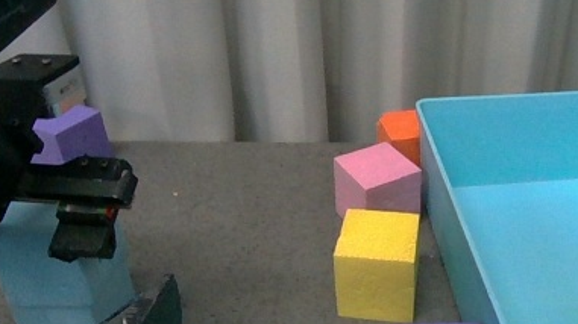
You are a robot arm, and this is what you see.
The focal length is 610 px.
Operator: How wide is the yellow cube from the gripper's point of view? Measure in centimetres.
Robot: 5.9
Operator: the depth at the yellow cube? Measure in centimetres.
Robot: 44.1
